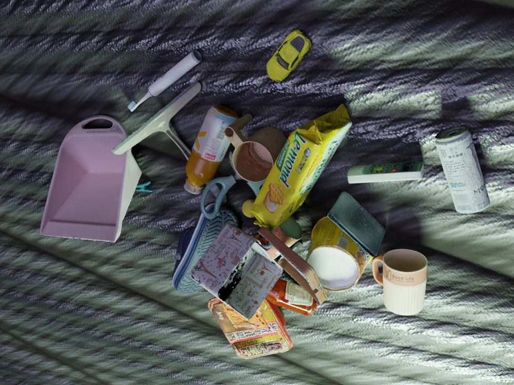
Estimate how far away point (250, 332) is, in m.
1.139
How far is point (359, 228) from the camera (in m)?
0.944
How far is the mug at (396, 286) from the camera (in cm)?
98.7
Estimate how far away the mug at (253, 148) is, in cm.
96.4
